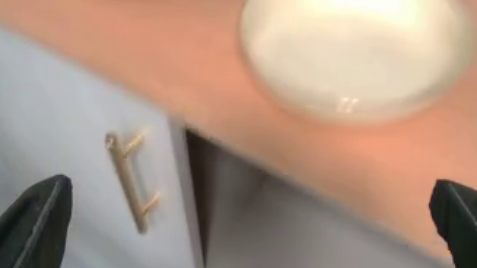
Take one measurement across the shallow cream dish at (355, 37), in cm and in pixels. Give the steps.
Real size ≈ 14.7 cm
Opposite edges: (249, 61), (465, 14)
Apparent size = sqrt((465 - 249)^2 + (61 - 14)^2) = 221 px
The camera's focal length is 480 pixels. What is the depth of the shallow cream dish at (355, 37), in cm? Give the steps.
Depth = focal length * real size / apparent size = 480 * 14.7 / 221 = 31.9 cm
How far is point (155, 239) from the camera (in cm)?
60.8
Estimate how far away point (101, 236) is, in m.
0.764
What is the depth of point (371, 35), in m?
0.340
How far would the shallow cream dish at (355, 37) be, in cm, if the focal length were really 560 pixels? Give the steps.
Depth = focal length * real size / apparent size = 560 * 14.7 / 221 = 37.2 cm
